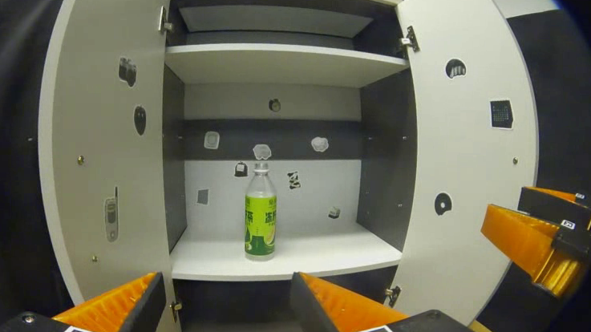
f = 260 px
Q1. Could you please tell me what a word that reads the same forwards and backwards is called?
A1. A palindrome

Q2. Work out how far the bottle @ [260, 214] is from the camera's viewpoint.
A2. Maybe 46.9 centimetres.

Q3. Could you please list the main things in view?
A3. There is a cabinet with stickers on it, a bottle with a green label, and some orange and black gripper fingers.

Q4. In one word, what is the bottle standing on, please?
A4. Shelf

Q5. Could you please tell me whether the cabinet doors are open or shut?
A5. The cabinet doors are open.

